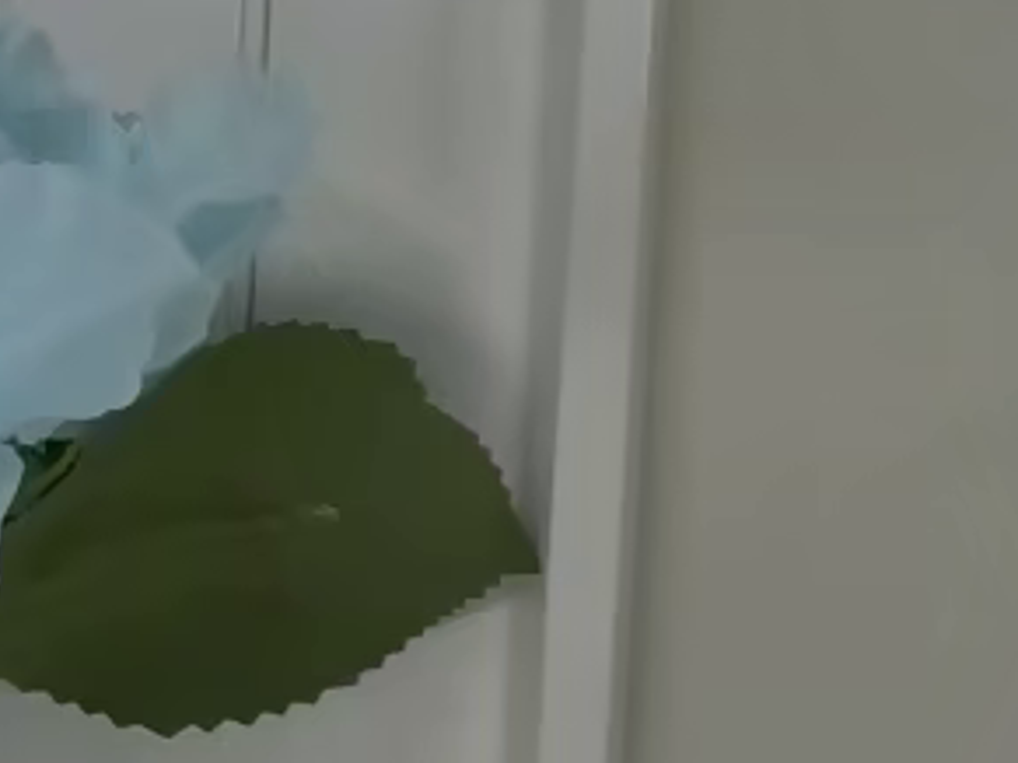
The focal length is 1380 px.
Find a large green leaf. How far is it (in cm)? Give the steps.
Location: (253, 523)
Edge pixels: (9, 682), (440, 414)
Apparent size = √((440 - 9)² + (682 - 414)²) = 508 px
Real size ≈ 9.2 cm
Distance = focal length · real size / apparent size = 1380 · 9.2 / 508 = 25.0 cm
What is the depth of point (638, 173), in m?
0.239
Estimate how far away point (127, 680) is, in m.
0.253
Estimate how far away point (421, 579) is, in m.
0.259
